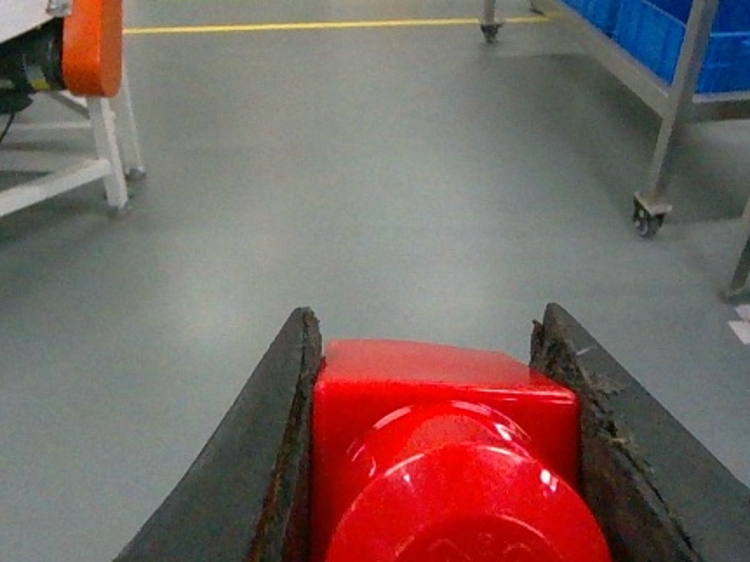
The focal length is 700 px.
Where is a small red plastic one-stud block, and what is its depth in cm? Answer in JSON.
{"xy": [446, 448], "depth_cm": 7.0}
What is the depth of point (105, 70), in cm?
157.5
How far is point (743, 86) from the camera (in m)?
1.71
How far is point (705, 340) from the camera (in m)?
1.54
